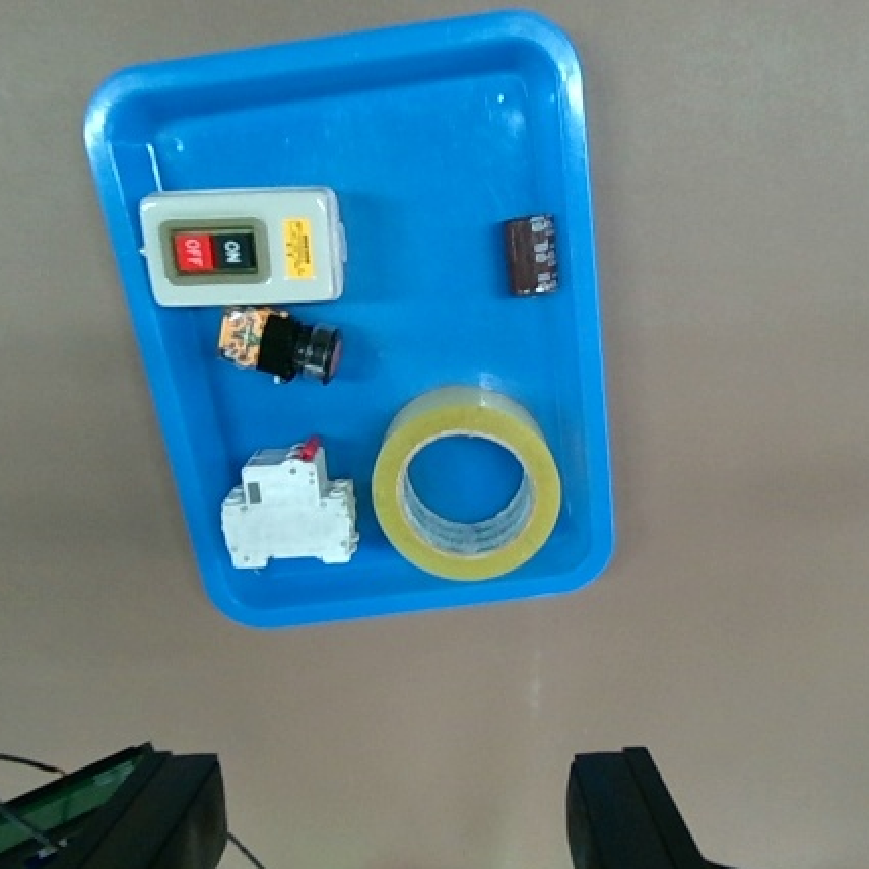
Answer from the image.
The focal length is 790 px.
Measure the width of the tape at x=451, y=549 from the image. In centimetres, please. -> 11 cm
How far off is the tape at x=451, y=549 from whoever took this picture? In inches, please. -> 19 in
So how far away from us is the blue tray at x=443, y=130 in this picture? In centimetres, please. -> 44 cm
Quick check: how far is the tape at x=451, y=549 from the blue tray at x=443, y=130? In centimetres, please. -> 24 cm
